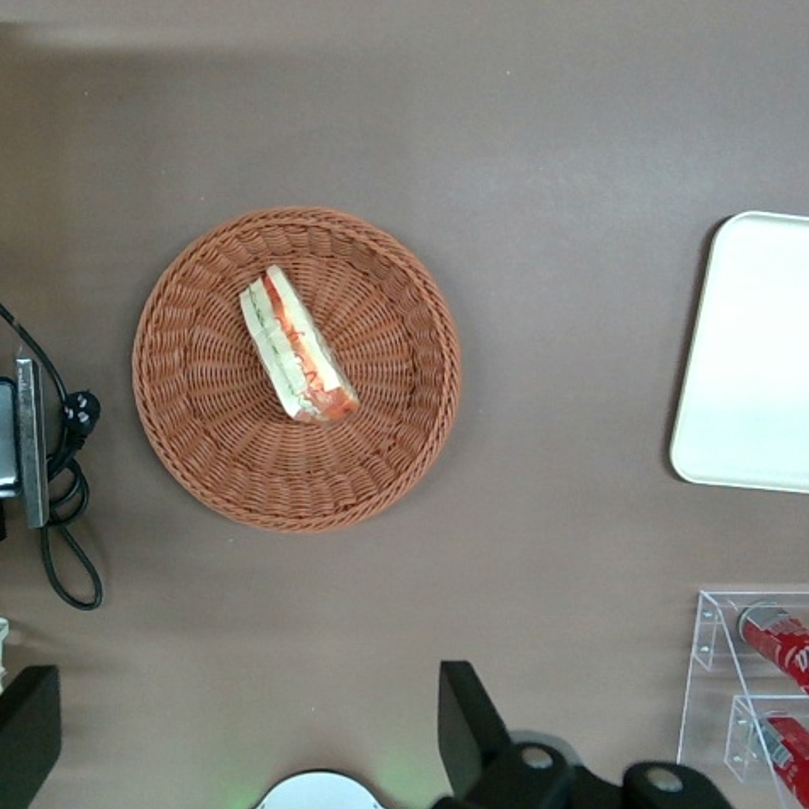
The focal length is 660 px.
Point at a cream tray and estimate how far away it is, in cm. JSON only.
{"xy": [797, 357], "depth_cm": 63.4}
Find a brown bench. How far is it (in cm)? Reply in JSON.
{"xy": [543, 153], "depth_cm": 59.8}
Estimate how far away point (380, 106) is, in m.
0.59
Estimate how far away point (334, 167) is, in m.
0.60
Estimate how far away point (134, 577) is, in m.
0.68
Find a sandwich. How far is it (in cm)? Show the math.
Location: (297, 345)
Edge pixels: (263, 367), (319, 334)
Size in pixels = √((319 − 263)² + (367 − 334)²) = 65 px
True size ≈ 5.2 cm
Distance = focal length × true size ÷ size in pixels = 660 × 5.2 ÷ 65 = 52.8 cm
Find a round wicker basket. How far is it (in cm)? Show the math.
Location: (206, 448)
Edge pixels: (133, 370), (460, 370)
Size in pixels = 460 − 133 = 327 px
True size ≈ 29.0 cm
Distance = focal length × true size ÷ size in pixels = 660 × 29.0 ÷ 327 = 58.5 cm
